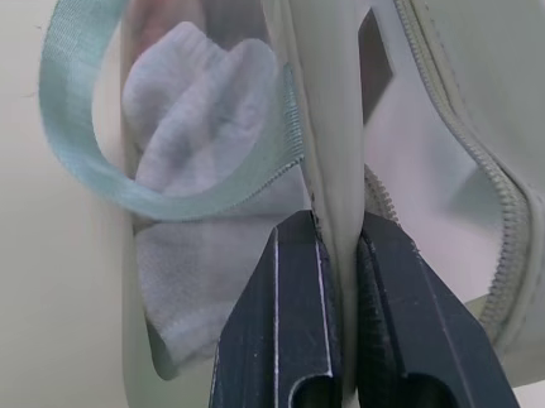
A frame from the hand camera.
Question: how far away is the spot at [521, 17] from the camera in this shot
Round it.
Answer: The spot at [521, 17] appears at a camera distance of 12 centimetres.

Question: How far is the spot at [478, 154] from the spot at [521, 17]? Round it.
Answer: Taking depth into account, the spot at [478, 154] and the spot at [521, 17] are 5 centimetres apart.

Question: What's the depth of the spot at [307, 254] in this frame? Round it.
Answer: The range from the camera to the spot at [307, 254] is 7 centimetres.

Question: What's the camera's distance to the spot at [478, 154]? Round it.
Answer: The distance between the lens and the spot at [478, 154] is 10 centimetres.

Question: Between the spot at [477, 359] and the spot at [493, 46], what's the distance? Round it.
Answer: A straight line from the spot at [477, 359] to the spot at [493, 46] would be 9 centimetres long.

